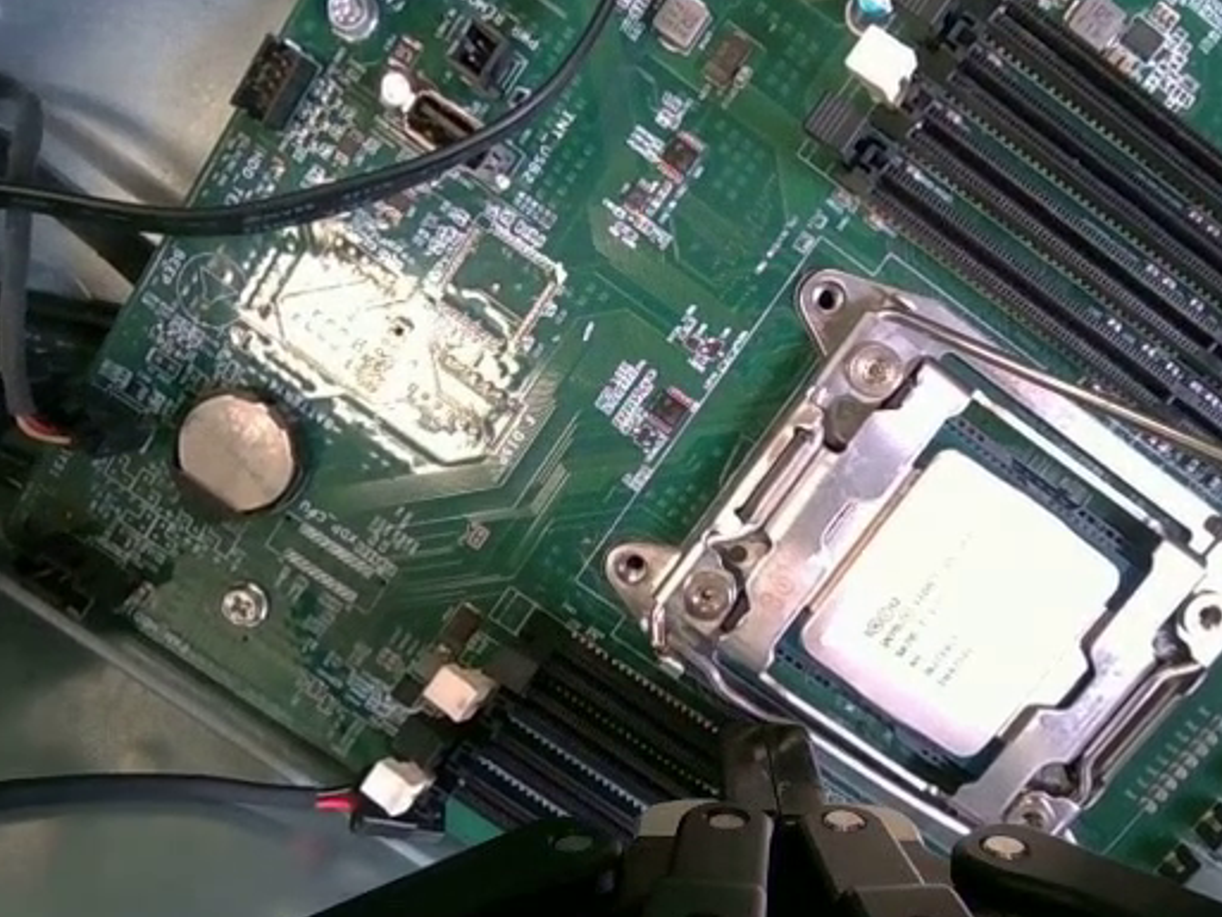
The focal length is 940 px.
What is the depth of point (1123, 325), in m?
0.149
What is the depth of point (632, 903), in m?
0.101
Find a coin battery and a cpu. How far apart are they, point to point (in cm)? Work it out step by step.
Coin battery: at (239, 451), depth ~ 15.7 cm
Cpu: at (965, 601), depth ~ 15.3 cm
Difference in the image plane ~ 12.4 cm
Depth difference = 15.7 - 15.3 = 0.4 cm
Straight-line distance = sqrt(difference in the image plane**2 + depth difference**2) = sqrt(12.4**2 + 0.4**2) = 12.4 cm
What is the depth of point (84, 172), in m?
0.168
